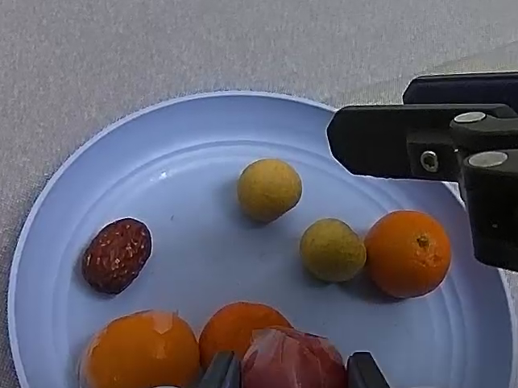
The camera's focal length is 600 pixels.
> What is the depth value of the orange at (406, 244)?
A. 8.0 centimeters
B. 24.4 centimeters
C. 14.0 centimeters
B
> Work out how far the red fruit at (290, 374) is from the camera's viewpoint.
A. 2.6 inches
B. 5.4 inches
B
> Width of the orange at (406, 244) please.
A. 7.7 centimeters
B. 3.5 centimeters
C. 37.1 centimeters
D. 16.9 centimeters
B
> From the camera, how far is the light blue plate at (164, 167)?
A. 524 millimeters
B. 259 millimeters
B
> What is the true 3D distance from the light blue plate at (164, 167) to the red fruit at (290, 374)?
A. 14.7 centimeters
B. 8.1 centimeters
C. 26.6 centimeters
A
